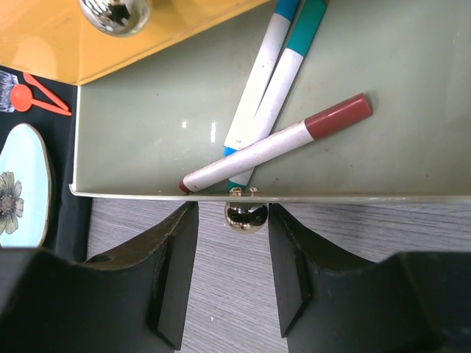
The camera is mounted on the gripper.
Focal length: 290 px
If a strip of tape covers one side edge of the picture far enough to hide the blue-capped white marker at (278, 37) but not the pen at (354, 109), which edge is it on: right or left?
left
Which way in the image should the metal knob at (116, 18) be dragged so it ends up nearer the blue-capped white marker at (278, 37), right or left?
right
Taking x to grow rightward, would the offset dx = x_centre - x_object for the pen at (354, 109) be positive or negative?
negative
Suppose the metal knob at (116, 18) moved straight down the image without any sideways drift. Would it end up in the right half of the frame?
no
